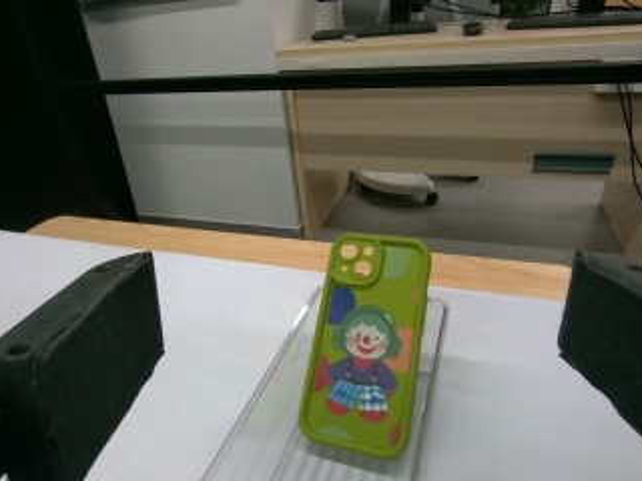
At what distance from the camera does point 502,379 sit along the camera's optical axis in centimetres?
33.5

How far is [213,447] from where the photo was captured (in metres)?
0.31

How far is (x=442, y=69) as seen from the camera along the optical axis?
3.329ft

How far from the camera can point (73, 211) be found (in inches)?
64.85

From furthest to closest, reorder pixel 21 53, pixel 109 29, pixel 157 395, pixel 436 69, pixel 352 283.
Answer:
pixel 109 29, pixel 21 53, pixel 436 69, pixel 157 395, pixel 352 283

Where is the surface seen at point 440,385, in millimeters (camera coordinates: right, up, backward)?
(93, -113, -338)

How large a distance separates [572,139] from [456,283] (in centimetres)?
105.1

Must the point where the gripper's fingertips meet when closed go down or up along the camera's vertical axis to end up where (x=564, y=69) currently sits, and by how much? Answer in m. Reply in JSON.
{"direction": "up", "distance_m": 0.373}

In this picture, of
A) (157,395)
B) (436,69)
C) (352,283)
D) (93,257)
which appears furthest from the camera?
(436,69)

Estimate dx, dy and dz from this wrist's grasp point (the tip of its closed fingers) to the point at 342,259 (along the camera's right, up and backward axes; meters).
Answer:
(0.007, -0.008, -0.218)

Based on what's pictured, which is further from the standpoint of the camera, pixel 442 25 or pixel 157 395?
pixel 442 25

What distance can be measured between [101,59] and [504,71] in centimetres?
143.7

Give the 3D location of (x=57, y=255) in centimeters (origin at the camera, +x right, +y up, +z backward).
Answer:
(-35.1, -2.0, -57.7)

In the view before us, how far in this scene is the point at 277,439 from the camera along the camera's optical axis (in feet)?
0.98

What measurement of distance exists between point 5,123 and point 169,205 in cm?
65.9

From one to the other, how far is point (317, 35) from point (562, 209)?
125.4cm

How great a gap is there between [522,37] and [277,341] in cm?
118.5

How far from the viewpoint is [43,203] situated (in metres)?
1.58

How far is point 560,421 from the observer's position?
0.979 feet

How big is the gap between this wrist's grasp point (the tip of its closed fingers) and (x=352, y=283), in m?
0.21

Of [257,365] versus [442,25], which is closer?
[257,365]

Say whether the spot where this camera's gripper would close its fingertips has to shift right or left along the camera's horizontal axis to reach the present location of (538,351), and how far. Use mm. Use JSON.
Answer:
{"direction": "right", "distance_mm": 170}

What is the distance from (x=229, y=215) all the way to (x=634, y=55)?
1.44 metres

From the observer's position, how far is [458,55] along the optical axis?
124.0 centimetres

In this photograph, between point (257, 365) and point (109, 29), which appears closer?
point (257, 365)

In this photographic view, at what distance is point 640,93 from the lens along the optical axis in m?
1.15

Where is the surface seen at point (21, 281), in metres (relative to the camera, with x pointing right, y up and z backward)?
(-0.366, -0.050, -0.528)
